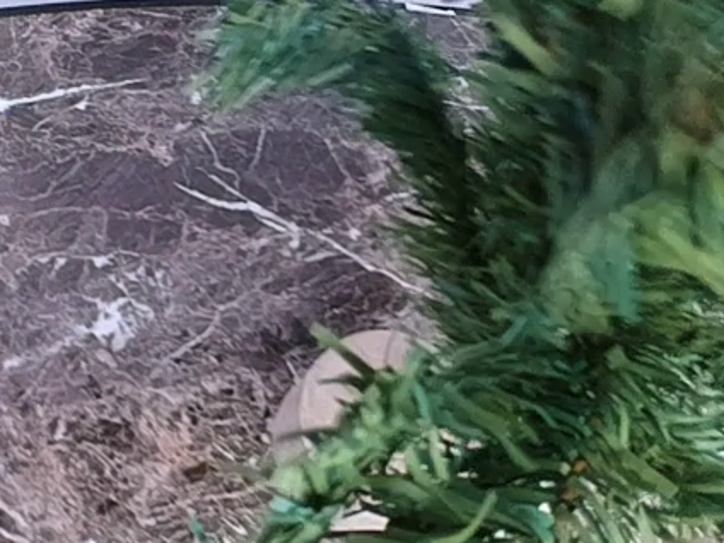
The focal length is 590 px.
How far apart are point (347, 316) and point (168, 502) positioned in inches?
5.74

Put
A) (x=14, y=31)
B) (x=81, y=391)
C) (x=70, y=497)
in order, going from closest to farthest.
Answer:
(x=70, y=497)
(x=81, y=391)
(x=14, y=31)

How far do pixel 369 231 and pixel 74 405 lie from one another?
0.680 feet

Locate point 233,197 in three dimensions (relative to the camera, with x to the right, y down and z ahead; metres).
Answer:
(-0.078, -0.044, 0.345)

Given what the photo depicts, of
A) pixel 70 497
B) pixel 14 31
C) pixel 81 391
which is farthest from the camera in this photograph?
pixel 14 31

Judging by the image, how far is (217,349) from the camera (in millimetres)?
296

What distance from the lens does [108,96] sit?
0.342 m

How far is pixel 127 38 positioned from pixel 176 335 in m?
0.223

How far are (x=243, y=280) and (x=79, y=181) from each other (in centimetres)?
11.2

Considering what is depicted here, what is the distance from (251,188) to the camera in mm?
354

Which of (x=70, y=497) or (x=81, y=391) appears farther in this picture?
(x=81, y=391)

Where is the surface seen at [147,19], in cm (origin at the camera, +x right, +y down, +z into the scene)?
(-16.2, -18.3, 38.8)

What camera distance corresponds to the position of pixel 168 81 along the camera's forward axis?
1.207 feet

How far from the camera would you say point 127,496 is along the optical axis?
242 mm

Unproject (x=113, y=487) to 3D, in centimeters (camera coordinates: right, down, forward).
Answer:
(-11.4, 9.9, 24.1)

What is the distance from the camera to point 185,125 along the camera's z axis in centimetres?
35.6

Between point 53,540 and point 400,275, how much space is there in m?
0.249

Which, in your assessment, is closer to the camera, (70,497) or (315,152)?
(70,497)

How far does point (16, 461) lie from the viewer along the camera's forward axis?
227 mm

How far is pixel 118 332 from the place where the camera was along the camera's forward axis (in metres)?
0.278

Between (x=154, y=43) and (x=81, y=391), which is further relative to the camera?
(x=154, y=43)

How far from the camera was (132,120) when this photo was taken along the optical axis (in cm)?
34.2

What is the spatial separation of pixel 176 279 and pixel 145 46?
18.3 centimetres
